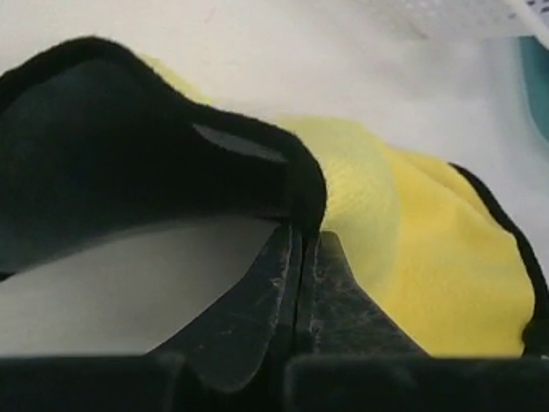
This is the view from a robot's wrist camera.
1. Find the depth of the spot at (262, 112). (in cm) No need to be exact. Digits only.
37
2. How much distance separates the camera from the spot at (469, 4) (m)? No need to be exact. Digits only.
0.41
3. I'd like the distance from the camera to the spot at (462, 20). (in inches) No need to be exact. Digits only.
17
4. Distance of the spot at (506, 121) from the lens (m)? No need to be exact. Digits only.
0.54
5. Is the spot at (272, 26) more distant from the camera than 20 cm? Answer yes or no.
Yes.
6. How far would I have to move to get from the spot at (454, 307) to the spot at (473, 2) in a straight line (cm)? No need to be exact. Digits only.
23
